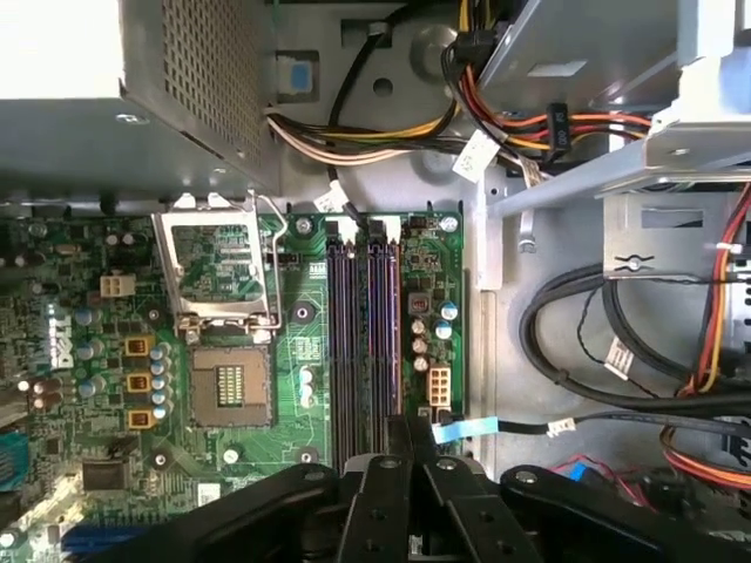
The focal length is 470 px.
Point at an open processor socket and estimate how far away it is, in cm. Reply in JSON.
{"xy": [229, 380], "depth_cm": 23.3}
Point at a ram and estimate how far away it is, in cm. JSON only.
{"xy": [378, 330], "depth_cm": 22.8}
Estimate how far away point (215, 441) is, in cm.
23.6
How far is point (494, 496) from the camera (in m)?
0.10
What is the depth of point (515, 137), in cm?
20.2
